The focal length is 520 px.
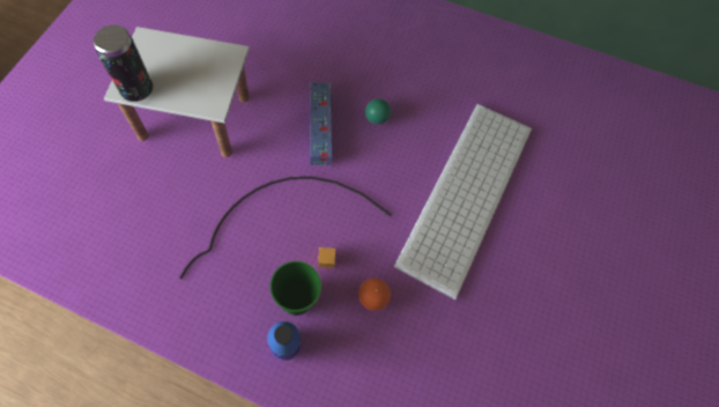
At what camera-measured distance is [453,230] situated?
1.069m

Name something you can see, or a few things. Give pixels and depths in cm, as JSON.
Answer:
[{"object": "block", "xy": [326, 258], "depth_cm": 100.2}, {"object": "bottle", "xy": [284, 340], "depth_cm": 84.7}, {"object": "jar", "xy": [123, 63], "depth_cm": 83.7}, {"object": "box", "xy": [320, 124], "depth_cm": 110.7}]

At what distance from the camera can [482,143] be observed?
3.775ft

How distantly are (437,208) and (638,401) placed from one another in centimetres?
48.8

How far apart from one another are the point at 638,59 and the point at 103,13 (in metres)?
1.309

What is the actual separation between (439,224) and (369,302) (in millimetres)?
225

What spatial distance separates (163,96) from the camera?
0.954m

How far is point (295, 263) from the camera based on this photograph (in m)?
0.919

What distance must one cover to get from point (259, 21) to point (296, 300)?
27.53 inches

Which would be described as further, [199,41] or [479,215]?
[479,215]

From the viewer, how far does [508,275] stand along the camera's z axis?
3.471ft

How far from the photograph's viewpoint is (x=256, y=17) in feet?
4.118

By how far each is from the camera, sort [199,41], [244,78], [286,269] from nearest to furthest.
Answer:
[286,269], [199,41], [244,78]

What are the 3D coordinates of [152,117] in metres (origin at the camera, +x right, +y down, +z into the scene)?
(-0.466, -0.193, 1.121)

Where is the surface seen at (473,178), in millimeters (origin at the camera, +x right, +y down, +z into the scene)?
(238, -53, 1116)

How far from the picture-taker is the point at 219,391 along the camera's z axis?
65.01 inches

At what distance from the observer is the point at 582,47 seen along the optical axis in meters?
1.303

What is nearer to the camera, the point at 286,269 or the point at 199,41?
the point at 286,269
